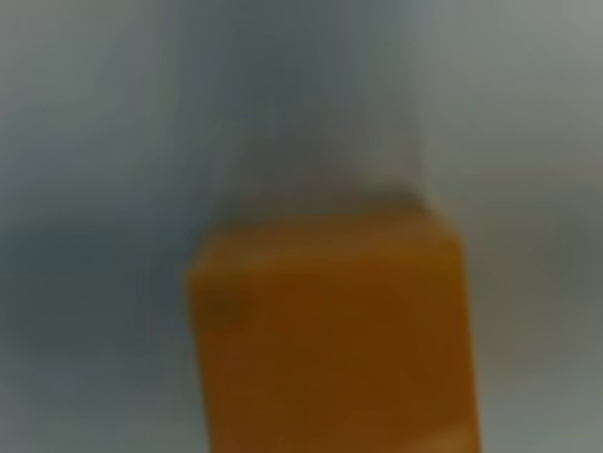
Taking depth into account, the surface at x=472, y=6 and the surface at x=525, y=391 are 67 mm apart.
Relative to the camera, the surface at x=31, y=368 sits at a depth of 202 mm.
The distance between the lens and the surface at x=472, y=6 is 194 mm.
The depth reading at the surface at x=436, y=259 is 160 mm.
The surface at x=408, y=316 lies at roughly 161 mm from the camera.
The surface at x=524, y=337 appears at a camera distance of 202 mm.
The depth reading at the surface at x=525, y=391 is 203 mm.
